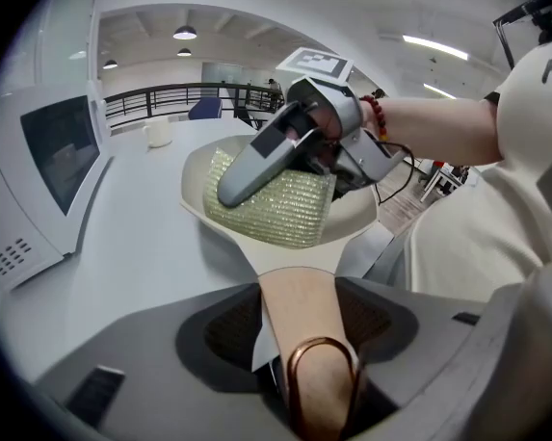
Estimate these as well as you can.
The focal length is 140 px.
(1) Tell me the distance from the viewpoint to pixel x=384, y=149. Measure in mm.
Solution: Depth: 101 millimeters.
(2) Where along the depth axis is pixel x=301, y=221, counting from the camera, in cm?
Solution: Approximately 12.4 centimeters.
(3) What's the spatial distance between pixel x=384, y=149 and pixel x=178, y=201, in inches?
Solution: Straight line: 13.2 inches.
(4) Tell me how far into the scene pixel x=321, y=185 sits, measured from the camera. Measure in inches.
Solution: Roughly 4.8 inches.
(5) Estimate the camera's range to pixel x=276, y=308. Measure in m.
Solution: Its depth is about 0.080 meters.
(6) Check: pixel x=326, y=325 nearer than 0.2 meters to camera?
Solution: yes
